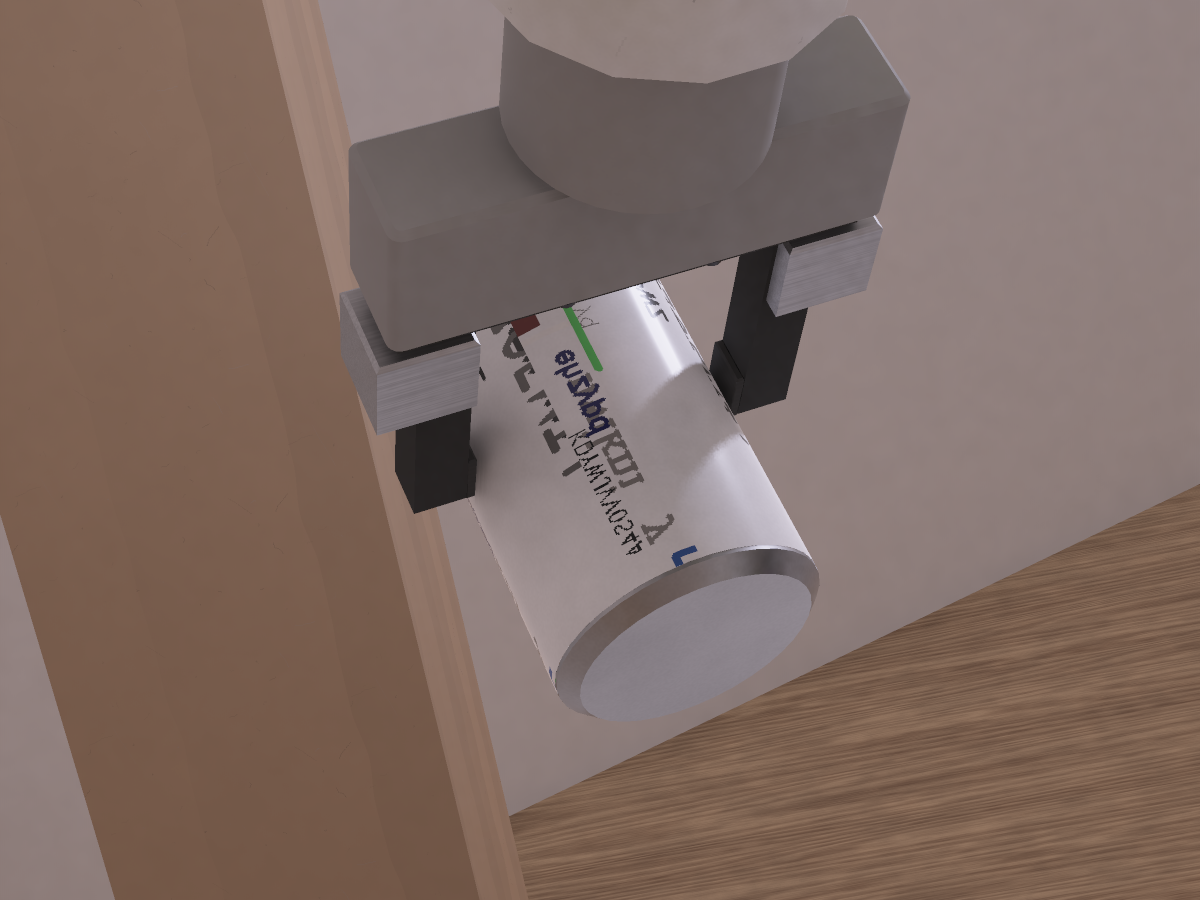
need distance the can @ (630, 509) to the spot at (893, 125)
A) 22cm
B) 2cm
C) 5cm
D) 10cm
D)
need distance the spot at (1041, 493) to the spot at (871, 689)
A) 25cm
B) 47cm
B)
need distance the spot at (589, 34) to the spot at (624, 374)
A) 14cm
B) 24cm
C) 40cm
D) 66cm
A)
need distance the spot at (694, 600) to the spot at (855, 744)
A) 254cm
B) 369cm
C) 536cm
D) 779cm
A)
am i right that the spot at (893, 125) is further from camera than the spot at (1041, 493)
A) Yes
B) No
B)
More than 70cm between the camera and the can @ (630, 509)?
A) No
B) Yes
A)
